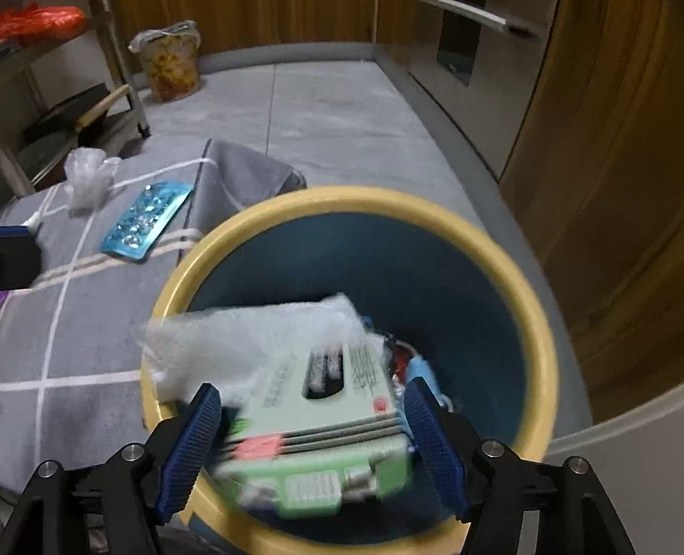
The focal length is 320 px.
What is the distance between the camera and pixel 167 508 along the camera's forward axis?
2.10 inches

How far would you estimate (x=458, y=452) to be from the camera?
7.1 cm

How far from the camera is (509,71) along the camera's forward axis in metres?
0.41

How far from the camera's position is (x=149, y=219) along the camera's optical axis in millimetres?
260

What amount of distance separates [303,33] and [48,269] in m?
1.35

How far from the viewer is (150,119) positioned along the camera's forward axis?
35.48 inches

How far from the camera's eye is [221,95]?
98.0 cm

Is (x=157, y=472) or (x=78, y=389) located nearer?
(x=157, y=472)

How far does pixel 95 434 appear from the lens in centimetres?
15.3

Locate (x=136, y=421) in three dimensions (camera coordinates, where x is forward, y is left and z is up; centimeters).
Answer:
(16.3, 13.4, -9.3)

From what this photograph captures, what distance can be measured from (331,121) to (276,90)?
1.090ft

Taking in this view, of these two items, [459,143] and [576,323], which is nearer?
[576,323]

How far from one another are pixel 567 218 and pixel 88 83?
1610 mm

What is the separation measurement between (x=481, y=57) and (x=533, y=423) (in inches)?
24.95

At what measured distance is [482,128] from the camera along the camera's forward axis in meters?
0.55

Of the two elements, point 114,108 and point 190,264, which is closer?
point 190,264

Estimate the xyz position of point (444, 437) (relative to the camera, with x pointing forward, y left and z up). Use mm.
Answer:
(78, -29, -43)

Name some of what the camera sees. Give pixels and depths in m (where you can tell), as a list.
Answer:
- food bag [170,62]: 0.852 m
- crumpled clear plastic wrap [89,180]
- yellow-rimmed blue bin [531,315]: 0.190 m
- teal blister pack [146,227]: 0.255 m
- white paper towel [256,336]
- green medicine box [329,446]: 0.099 m
